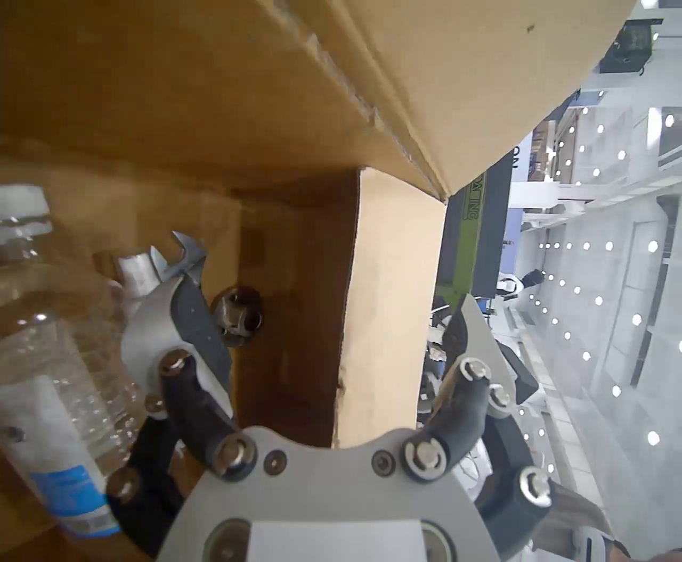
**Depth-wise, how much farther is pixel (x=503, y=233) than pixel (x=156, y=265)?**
97.3 cm, approximately.

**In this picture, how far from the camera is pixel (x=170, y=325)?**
8.1 cm, roughly.

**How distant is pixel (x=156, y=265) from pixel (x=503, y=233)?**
Approximately 133.4 cm.

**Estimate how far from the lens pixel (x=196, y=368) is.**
It's about 7.5 cm away.

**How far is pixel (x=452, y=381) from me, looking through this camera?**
That's 7.8 cm.

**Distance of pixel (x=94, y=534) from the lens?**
Looks like 13.3 cm.

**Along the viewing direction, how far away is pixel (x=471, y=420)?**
It's roughly 6.5 cm from the lens.

